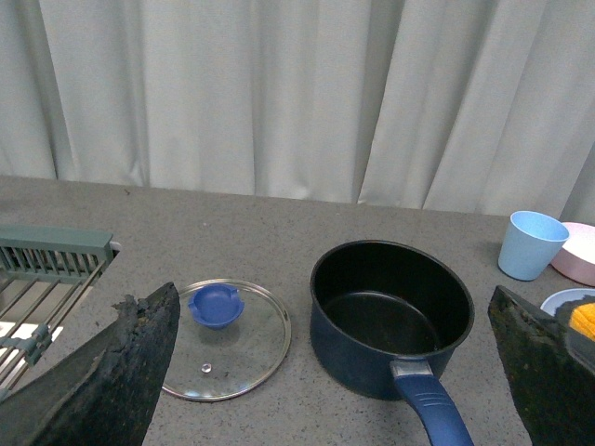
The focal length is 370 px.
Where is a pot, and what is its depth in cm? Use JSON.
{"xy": [393, 311], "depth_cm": 47.3}
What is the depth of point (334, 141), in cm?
63.7
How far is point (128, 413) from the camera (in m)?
0.076
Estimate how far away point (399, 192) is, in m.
0.701
